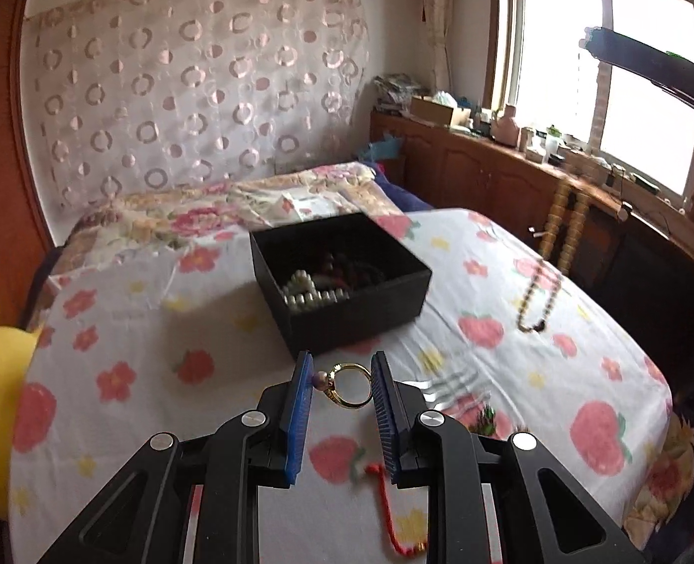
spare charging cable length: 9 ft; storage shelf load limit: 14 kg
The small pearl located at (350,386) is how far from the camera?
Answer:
It's roughly 22 cm from the lens.
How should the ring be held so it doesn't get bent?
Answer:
Gently, with light grip pressure
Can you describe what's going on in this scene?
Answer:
A gripper is holding a gold-coloured ring above a surface covered with a white cloth printed with strawberries and flowers. A black open box with beaded items inside sits behind it, and more beaded jewellery lies nearby. In the background there is a curtain with a circle pattern, and a cluttered wooden cabinet stands by a bright window.
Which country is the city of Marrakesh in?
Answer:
Marrakesh is in Morocco.
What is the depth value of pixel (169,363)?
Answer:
22 cm.
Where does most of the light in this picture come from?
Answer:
The bright window on the right
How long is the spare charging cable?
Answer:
9 ft
